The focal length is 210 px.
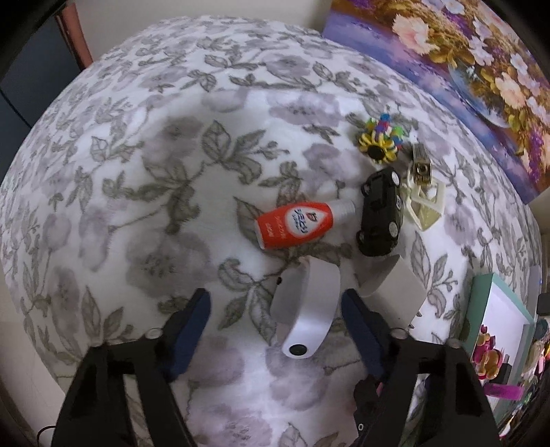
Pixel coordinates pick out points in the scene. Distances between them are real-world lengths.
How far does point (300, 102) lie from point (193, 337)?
21.4 cm

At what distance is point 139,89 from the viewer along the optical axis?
0.617ft

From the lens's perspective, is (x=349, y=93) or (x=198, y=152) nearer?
(x=198, y=152)

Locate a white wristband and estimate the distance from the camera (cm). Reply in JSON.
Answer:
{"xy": [306, 309], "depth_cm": 9.8}

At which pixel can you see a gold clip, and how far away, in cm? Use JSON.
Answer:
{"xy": [421, 162], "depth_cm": 12.9}

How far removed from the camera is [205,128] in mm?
172

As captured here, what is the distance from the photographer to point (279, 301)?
5.06 inches

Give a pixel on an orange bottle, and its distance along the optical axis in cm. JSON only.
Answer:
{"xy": [296, 224], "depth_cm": 13.5}

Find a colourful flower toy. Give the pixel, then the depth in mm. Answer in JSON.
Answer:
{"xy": [378, 141], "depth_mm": 151}

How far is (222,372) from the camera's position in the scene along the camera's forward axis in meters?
0.124

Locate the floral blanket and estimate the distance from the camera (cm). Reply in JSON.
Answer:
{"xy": [155, 172], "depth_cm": 15.8}

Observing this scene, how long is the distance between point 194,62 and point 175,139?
0.520 ft

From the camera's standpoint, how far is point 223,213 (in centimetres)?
15.3

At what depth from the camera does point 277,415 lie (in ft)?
0.385

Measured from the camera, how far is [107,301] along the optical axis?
0.127 metres

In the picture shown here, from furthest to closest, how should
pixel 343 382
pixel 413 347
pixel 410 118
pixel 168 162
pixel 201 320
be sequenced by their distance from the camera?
1. pixel 410 118
2. pixel 168 162
3. pixel 343 382
4. pixel 201 320
5. pixel 413 347

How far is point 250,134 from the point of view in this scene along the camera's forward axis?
17.4cm

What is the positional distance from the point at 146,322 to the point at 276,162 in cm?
16.3

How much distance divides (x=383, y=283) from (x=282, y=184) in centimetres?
10.5

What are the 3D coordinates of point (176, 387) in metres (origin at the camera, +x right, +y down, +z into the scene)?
(-0.074, 0.114, 0.117)

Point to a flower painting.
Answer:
(464,69)

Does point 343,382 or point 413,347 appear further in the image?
point 343,382

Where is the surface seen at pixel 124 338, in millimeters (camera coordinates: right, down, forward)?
(-119, 81, 122)
